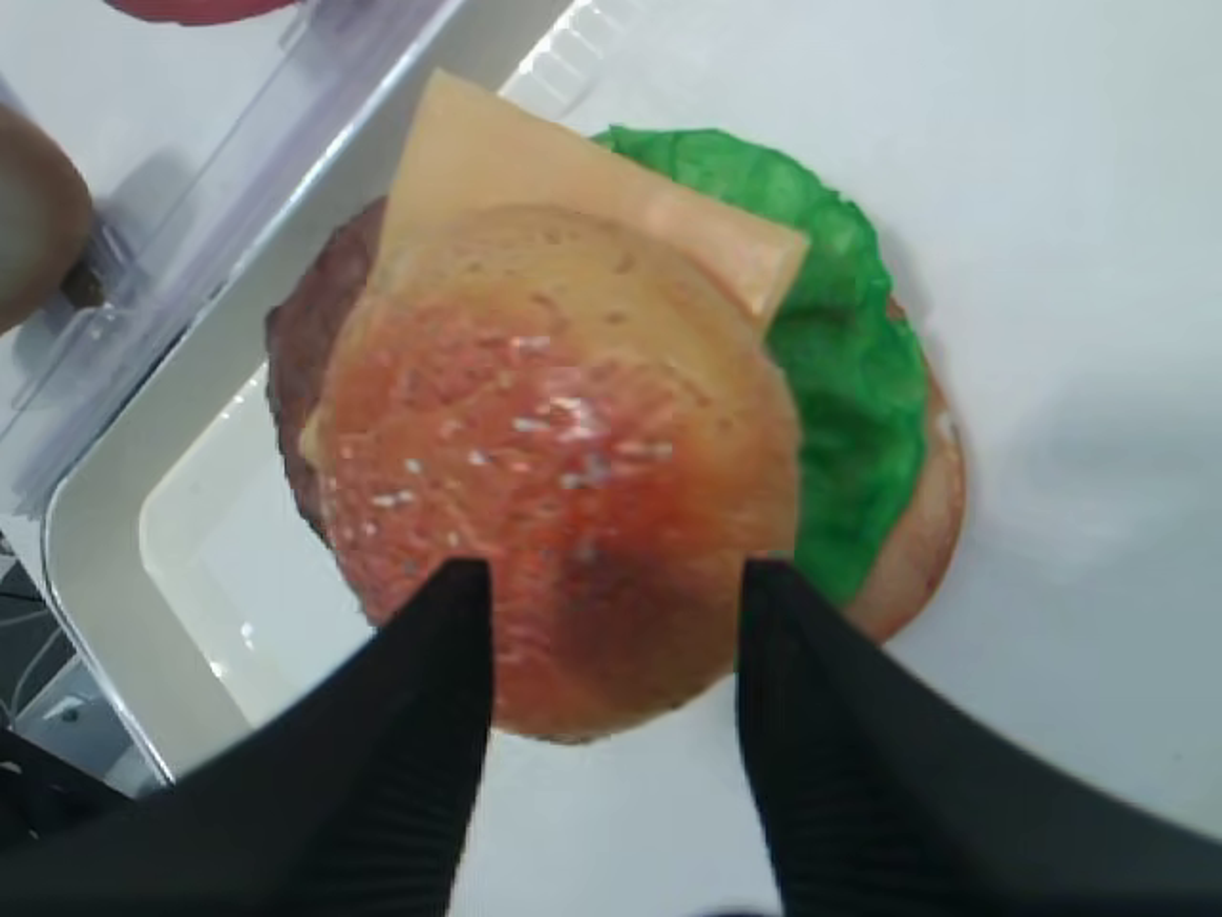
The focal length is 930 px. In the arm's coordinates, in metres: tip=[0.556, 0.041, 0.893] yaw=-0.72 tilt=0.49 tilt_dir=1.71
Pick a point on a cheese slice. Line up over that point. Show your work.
Cheese slice: pixel (506, 161)
Going straight down, the gripper lands at: (627, 610)
Offset right in the picture ≈ -0.039 m
Offset up in the picture ≈ 0.071 m
Picture right, in the arm's axes = (cos(yaw), sin(yaw)) = (cos(-0.72), sin(-0.72)) = (0.752, -0.659)
Picture up, in the arm's axes = (-sin(yaw), cos(yaw)) = (0.659, 0.752)
Move = offset right × picture right + offset up × picture up = -0.039 × (0.752, -0.659) + 0.071 × (0.659, 0.752) = (0.017, 0.079) m
Goal = tip + move = (0.556, 0.041) + (0.017, 0.079) = (0.573, 0.120) m
Distance to move = √(0.017² + 0.079²) = 0.081 m
Lined up already (within 0.02 m)? 0.081 ≥ 0.02, so no
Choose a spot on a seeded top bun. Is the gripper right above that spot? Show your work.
Seeded top bun: pixel (564, 526)
Going straight down, the gripper lands at: (627, 610)
Offset right in the picture ≈ -0.008 m
Offset up in the picture ≈ 0.011 m
Picture right, in the arm's axes = (cos(yaw), sin(yaw)) = (cos(-0.72), sin(-0.72)) = (0.752, -0.659)
Picture up, in the arm's axes = (-sin(yaw), cos(yaw)) = (0.659, 0.752)
Move = offset right × picture right + offset up × picture up = -0.008 × (0.752, -0.659) + 0.011 × (0.659, 0.752) = (0.001, 0.014) m
Goal = tip + move = (0.556, 0.041) + (0.001, 0.014) = (0.557, 0.055) m
Distance to move = √(0.001² + 0.014²) = 0.014 m
Lined up (within 0.02 m)? 0.014 < 0.02, so yes
